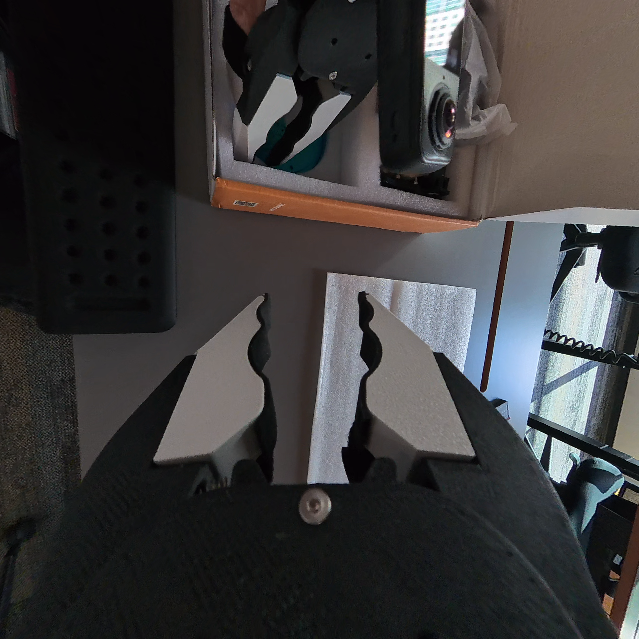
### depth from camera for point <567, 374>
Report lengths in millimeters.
2021 mm

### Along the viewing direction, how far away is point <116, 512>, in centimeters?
5.3 cm

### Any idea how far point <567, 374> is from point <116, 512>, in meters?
2.767 m

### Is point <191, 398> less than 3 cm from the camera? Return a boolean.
false

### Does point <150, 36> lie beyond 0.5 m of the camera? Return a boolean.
false

